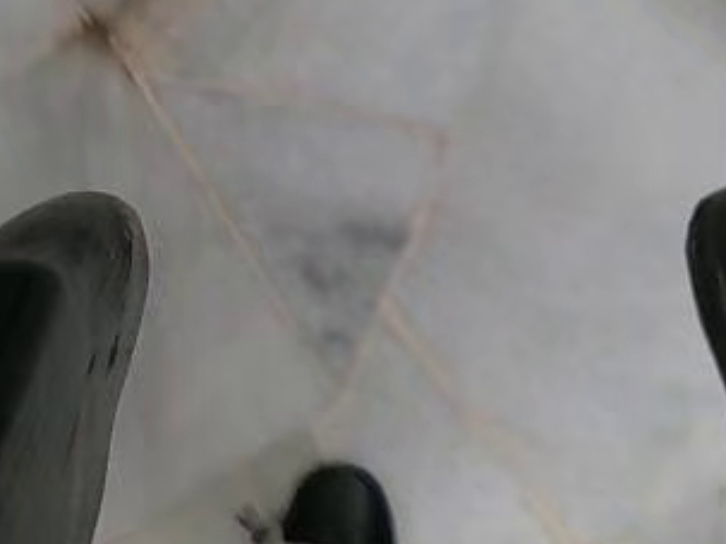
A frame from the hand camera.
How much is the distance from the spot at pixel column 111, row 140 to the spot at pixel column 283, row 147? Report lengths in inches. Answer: 4.8
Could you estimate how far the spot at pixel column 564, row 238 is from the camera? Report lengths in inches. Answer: 25.2
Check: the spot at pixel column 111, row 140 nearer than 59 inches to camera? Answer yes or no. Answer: yes
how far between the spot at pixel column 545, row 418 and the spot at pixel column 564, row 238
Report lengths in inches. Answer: 4.6
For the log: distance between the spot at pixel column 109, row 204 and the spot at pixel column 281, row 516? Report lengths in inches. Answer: 22.2
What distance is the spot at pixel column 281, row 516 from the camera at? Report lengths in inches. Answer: 25.2
